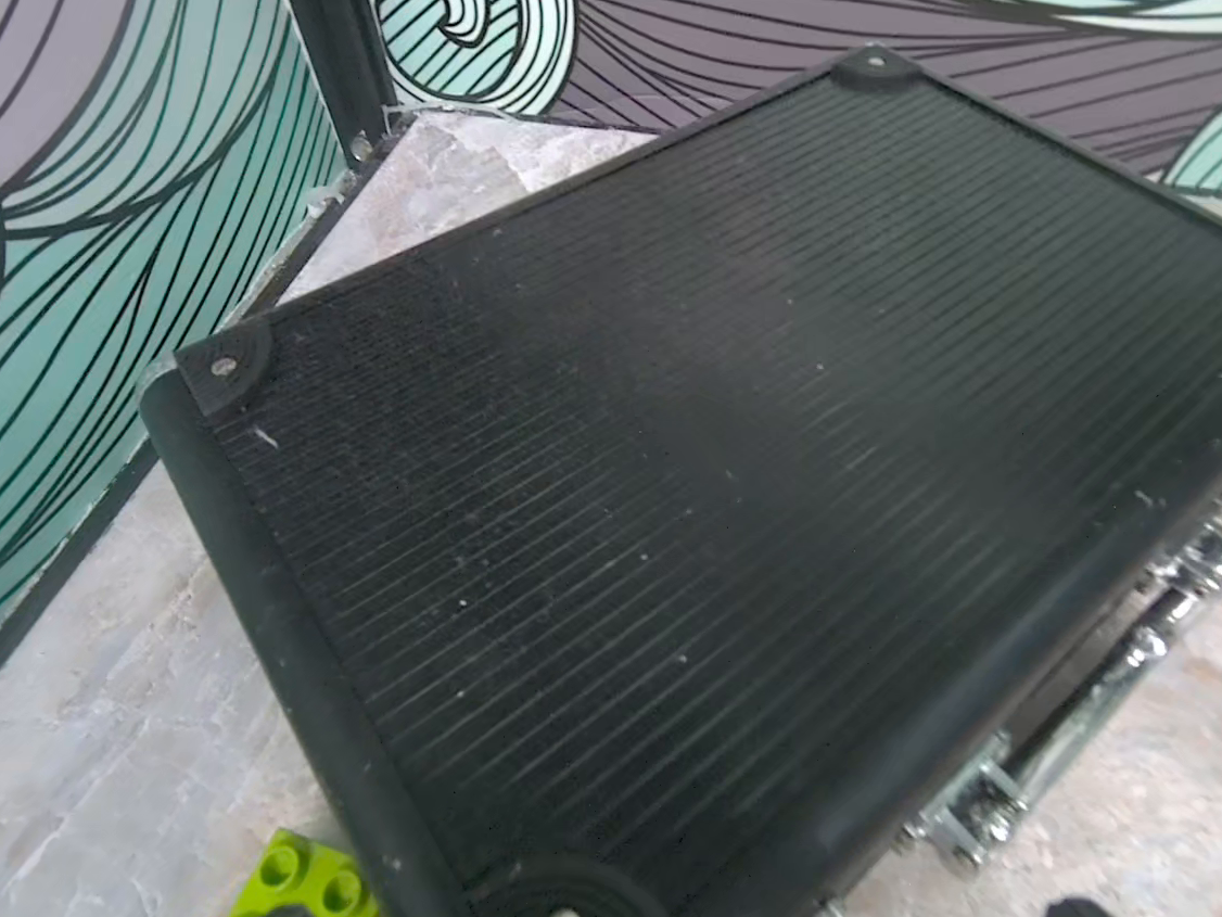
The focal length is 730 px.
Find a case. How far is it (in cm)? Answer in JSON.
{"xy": [720, 524], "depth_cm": 16.5}
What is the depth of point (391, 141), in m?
0.41
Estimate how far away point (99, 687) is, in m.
0.22
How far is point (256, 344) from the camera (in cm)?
19.0
